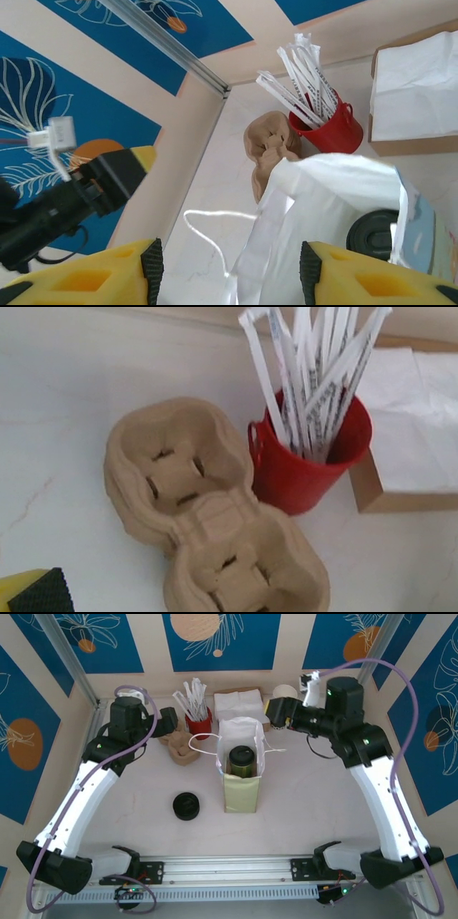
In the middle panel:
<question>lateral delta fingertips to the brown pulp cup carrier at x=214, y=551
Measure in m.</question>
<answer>left by 0.050 m</answer>
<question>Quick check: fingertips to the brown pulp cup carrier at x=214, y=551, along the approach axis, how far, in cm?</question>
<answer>19.1 cm</answer>
